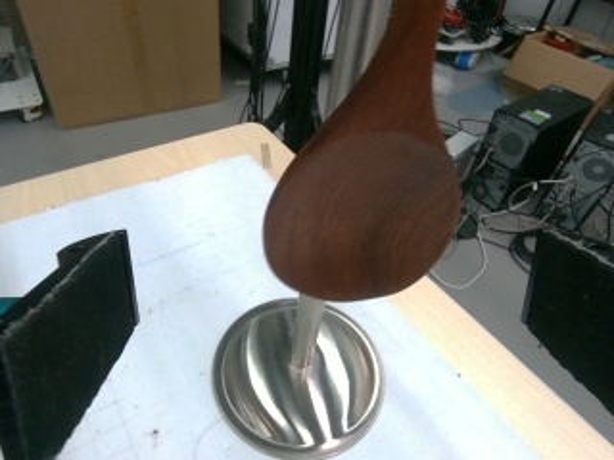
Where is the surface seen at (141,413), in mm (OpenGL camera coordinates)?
(-132, -145, -322)

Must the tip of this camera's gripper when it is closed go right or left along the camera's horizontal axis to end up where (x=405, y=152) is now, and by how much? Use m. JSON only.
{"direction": "right", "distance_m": 0.028}

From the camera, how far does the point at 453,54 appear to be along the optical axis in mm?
2600

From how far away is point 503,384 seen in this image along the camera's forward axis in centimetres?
38.7

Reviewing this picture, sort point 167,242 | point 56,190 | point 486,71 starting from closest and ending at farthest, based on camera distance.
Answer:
point 167,242 → point 56,190 → point 486,71

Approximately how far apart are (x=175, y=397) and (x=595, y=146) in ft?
4.909

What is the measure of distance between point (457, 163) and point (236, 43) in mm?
1336

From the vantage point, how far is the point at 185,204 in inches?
19.89

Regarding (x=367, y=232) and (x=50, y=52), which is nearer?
(x=367, y=232)

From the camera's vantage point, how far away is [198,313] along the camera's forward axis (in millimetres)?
395

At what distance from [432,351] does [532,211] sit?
138.2 centimetres

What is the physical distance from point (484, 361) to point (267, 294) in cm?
21.6

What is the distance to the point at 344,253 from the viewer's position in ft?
0.534

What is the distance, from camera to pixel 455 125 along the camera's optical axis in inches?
80.82

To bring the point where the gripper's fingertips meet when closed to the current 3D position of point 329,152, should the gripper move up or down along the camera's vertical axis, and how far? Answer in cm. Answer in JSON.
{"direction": "up", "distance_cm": 3.1}

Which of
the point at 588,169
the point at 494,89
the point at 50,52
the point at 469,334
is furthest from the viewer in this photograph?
the point at 494,89

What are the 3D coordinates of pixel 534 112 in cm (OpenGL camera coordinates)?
(75.7, 39.5, -143.0)

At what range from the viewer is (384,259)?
0.545 ft

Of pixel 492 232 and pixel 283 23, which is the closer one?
pixel 492 232

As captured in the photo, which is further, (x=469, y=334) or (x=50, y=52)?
(x=50, y=52)

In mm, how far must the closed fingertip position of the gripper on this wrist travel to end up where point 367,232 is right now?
48

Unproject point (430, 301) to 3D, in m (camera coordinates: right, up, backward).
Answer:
(0.130, -0.076, -0.448)

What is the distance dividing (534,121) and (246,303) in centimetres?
132.7

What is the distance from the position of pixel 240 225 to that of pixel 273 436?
0.791 ft

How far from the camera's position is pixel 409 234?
0.157 m

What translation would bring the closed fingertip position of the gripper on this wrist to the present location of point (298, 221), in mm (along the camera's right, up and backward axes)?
(-6, 9, -39)

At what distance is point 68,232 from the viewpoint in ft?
1.479
